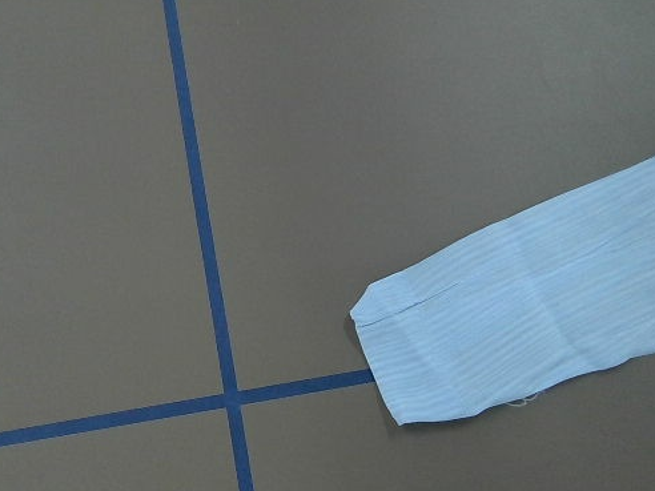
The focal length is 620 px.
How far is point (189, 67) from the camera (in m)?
0.49
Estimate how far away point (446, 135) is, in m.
0.48
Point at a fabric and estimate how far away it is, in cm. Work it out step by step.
Position in the image: (565, 290)
Endpoints: (510, 216), (579, 374)
Apparent size = √((579 − 510)² + (374 − 216)²) = 172 px
True size ≈ 12.3 cm
Distance = focal length × true size ÷ apparent size = 620 × 12.3 ÷ 172 = 44.3 cm
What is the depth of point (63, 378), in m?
0.45
